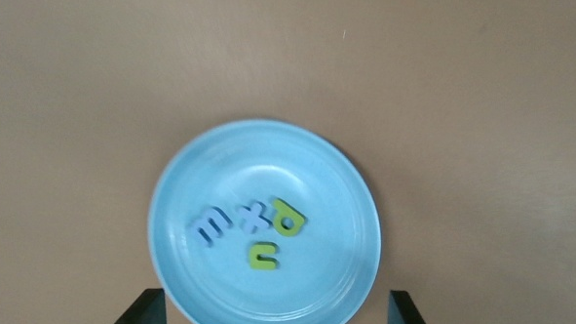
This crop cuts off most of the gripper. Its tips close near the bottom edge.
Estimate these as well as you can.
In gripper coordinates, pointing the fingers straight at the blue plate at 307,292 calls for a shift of 1.6 cm right and 6.4 cm down.
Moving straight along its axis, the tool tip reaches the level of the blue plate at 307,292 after 16.8 cm.
